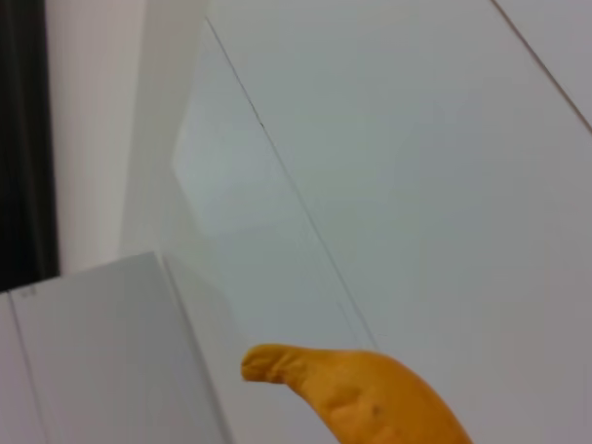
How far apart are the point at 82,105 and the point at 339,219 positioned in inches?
54.81

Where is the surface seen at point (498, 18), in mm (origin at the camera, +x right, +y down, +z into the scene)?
(154, -154, 451)

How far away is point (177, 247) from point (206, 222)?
0.234 metres

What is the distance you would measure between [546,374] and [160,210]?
1.016m

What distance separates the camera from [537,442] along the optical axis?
0.504 m

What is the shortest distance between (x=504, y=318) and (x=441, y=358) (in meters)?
0.105

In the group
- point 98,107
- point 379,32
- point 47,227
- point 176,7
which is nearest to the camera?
point 379,32

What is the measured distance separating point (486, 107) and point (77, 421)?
1.110 metres

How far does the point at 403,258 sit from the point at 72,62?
1.569 metres

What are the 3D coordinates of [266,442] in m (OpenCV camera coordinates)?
(-0.053, 0.399, 1.070)

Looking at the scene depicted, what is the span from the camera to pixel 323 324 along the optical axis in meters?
0.790

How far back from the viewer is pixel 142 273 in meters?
1.443

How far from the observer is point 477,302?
0.531 metres

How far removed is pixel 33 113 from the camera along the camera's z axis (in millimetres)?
2376

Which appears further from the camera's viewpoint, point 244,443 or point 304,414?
point 244,443

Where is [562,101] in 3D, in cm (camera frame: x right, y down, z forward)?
(18.8, -8.5, 42.0)

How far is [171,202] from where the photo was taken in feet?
4.144

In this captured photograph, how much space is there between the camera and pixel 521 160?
46.0 centimetres

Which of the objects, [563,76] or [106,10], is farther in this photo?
[106,10]

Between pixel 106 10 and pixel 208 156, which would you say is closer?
pixel 208 156

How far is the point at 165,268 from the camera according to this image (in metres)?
1.433

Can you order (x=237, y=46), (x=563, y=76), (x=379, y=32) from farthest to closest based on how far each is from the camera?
(x=237, y=46)
(x=379, y=32)
(x=563, y=76)

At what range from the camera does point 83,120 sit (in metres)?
1.871
